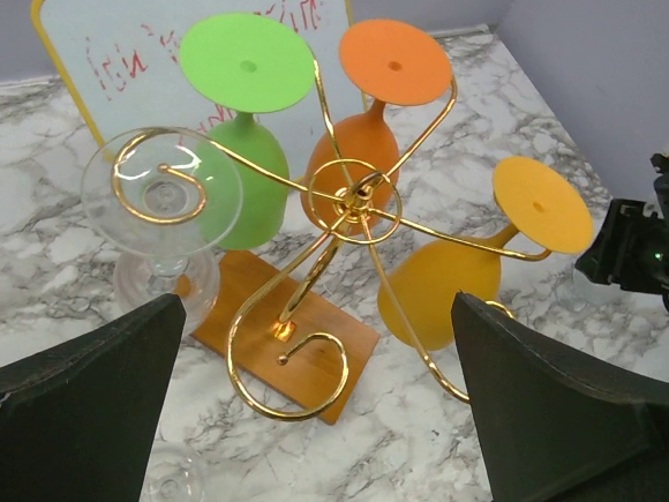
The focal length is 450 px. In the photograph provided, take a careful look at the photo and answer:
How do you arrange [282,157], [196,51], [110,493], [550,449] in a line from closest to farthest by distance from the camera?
[550,449] → [110,493] → [196,51] → [282,157]

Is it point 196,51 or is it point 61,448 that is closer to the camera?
point 61,448

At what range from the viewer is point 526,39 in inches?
35.54

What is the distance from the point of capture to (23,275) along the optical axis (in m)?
0.50

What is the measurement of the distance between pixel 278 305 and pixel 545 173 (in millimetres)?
334

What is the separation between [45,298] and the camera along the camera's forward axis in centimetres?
49.4

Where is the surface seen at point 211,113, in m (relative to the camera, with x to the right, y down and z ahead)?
(-0.136, -0.152, 0.500)

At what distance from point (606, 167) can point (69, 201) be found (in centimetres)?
88.1

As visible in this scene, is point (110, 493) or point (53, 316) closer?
point (110, 493)

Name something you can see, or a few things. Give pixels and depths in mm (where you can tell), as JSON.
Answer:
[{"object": "clear glass", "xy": [164, 276]}, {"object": "rack", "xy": [352, 195], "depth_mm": 257}]

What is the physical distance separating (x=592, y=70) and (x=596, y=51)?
0.03m

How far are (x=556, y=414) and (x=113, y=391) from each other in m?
0.09

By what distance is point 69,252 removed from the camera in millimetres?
522

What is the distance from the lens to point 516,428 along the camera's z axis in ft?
0.32

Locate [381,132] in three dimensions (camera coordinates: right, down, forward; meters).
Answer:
(0.035, -0.089, 0.338)

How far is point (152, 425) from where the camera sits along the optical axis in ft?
0.41

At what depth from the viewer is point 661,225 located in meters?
0.47

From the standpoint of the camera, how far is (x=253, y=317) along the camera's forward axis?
0.52 m
